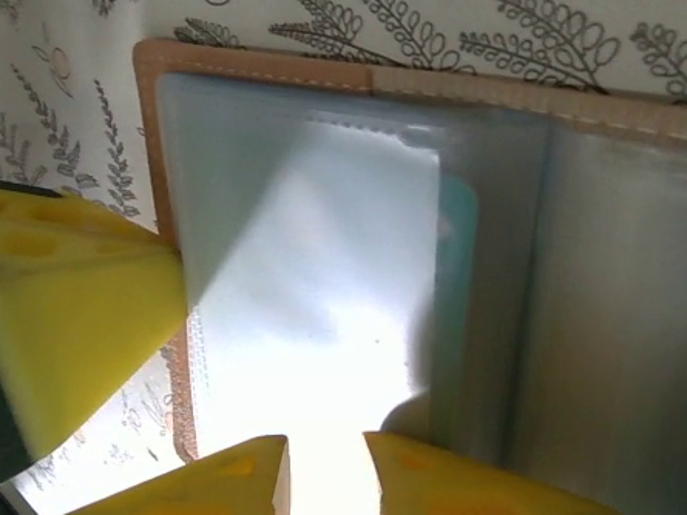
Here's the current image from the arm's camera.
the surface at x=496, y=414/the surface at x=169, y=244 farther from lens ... surface at x=169, y=244
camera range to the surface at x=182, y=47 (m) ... 0.108
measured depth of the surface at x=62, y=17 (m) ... 0.132
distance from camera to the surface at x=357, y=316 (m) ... 0.094
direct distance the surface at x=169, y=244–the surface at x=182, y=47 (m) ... 0.039
